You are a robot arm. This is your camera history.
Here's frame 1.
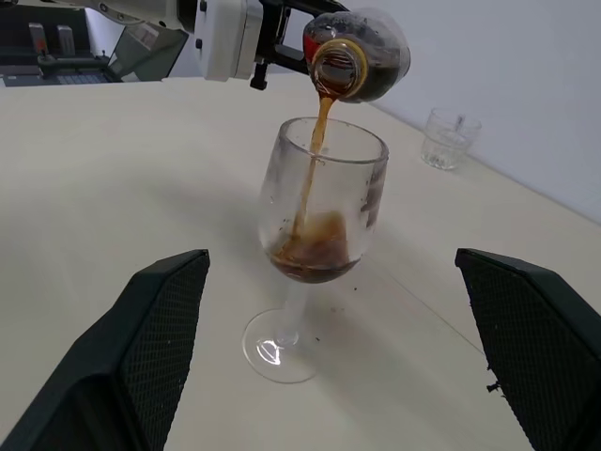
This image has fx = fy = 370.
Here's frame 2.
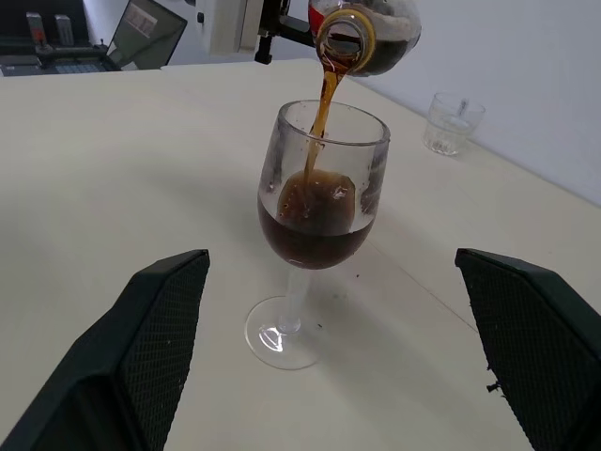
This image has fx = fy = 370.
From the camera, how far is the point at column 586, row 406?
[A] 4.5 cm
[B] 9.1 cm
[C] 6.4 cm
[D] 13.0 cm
[C]

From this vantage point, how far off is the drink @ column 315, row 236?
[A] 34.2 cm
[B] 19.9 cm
[B]

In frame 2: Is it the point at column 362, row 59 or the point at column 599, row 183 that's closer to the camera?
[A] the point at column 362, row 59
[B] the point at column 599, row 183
[A]

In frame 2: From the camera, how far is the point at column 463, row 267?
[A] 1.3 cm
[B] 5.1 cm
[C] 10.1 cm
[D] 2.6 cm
[C]

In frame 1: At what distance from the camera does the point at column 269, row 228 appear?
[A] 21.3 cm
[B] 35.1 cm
[A]

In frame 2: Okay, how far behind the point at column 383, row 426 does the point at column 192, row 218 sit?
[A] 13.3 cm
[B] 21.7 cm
[A]

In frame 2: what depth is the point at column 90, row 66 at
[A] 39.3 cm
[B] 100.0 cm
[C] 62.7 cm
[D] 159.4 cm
[B]

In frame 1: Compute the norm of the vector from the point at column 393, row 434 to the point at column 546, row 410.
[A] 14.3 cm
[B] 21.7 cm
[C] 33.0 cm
[B]

